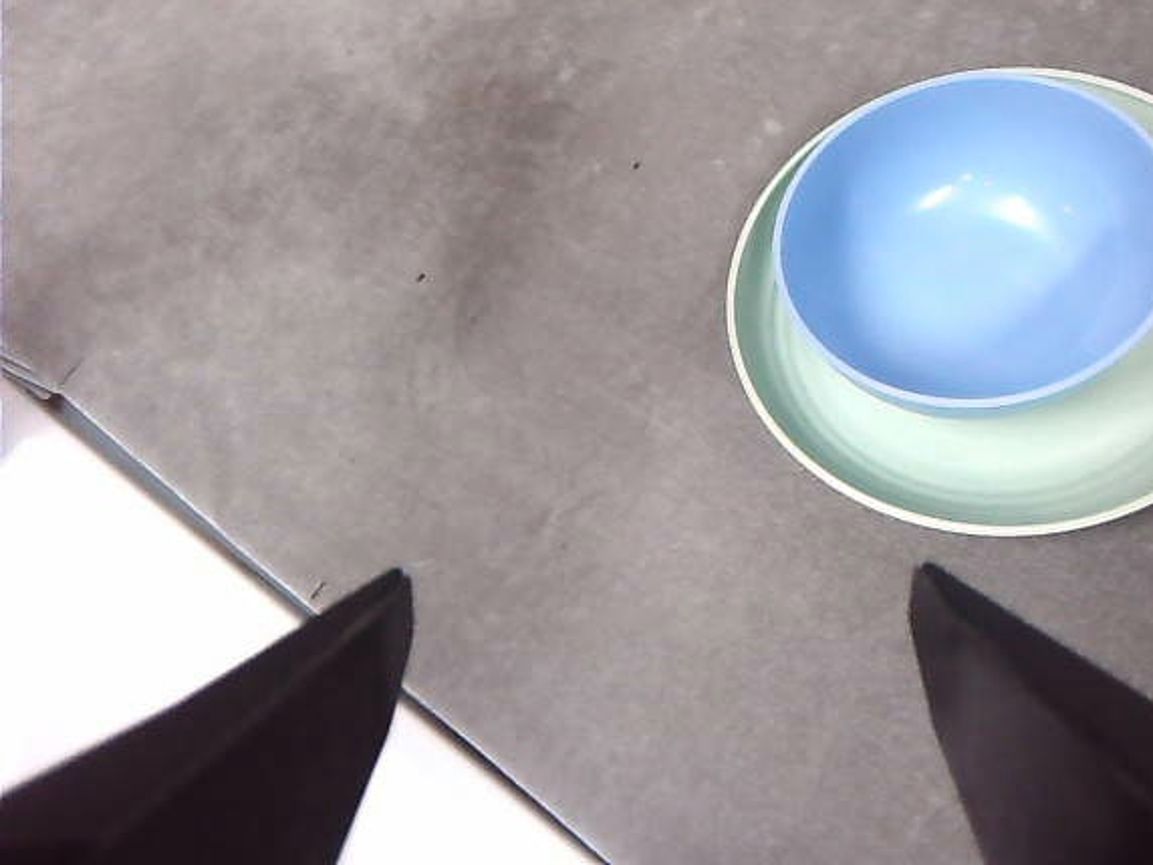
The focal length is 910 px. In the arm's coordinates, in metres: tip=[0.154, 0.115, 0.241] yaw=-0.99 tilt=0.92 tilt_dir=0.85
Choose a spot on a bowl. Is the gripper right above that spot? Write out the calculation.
Bowl: at (982, 230)
Where the gripper would land: (871, 772)
Error right in the image ≈ 0.068 m
Error up in the image ≈ 0.204 m
Image right, in the arm's axes = (cos(yaw), sin(yaw)) = (cos(-0.99), sin(-0.99)) = (0.549, -0.836)
Image up, in the arm's axes = (-sin(yaw), cos(yaw)) = (0.836, 0.549)
Move = error right × image right + error up × image up = 0.068 × (0.549, -0.836) + 0.204 × (0.836, 0.549) = (0.208, 0.055) m
New position = tip + move = (0.154, 0.115) + (0.208, 0.055) = (0.362, 0.170) m
Distance to move = √(0.208² + 0.055²) = 0.215 m
Lined up (within 0.02 m)? 0.215 ≥ 0.02, so no
